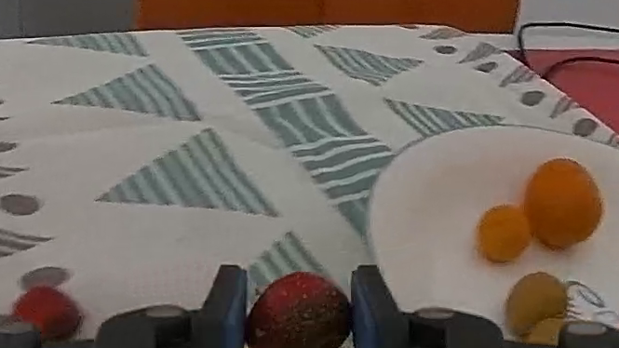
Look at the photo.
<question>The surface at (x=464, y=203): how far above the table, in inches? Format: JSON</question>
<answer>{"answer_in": 0.8}</answer>
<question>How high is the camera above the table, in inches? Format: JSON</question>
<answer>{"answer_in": 7.3}</answer>
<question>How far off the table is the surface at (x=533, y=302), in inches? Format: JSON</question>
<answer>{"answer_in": 0.9}</answer>
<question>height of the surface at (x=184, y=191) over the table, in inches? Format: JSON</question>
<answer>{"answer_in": 0.0}</answer>
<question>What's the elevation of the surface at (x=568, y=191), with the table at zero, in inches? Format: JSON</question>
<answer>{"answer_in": 1.4}</answer>
